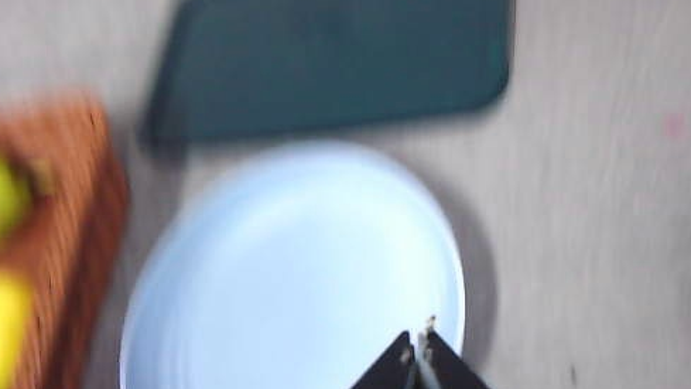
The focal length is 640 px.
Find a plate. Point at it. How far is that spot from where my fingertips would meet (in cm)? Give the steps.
Where the fingertips would meet: at (423, 377), depth ≈ 12.3 cm
Plate: at (296, 297), depth ≈ 36.0 cm
Ahead = object depth − fingertip depth = 36.0 − 12.3 = 23.7 cm
Right of the fingertips ≈ -7.0 cm
Down from the fingertips ≈ 1.2 cm
Straight-line distance = √(ahead² + right² + down²) = √(23.7² + (-7.0)² + 1.2²) = 24.7 cm
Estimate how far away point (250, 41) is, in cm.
44.1
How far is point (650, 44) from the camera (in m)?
0.336
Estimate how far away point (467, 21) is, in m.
0.378
